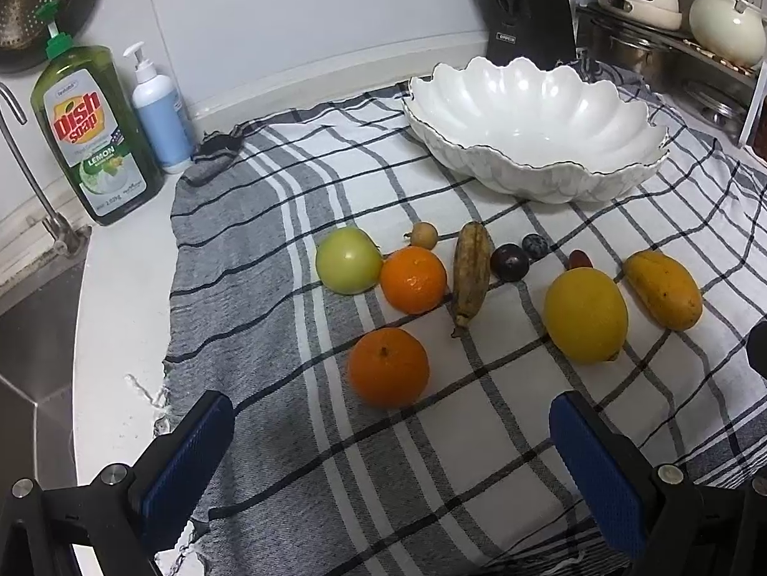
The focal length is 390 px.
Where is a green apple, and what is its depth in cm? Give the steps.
Pixel: (349, 261)
Edges: (328, 235), (368, 289)
Size in pixels = sqrt((368 - 328)^2 + (289 - 235)^2) = 67 px
Actual size ≈ 4.7 cm
Depth = focal length * actual size / size in pixels = 390 * 4.7 / 67 = 27.4 cm
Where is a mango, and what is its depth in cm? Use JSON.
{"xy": [661, 281], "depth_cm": 23.0}
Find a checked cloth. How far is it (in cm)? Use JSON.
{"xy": [335, 509], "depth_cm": 18.6}
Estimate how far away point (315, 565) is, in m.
0.165
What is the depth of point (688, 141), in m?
0.401
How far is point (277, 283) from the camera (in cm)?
29.8
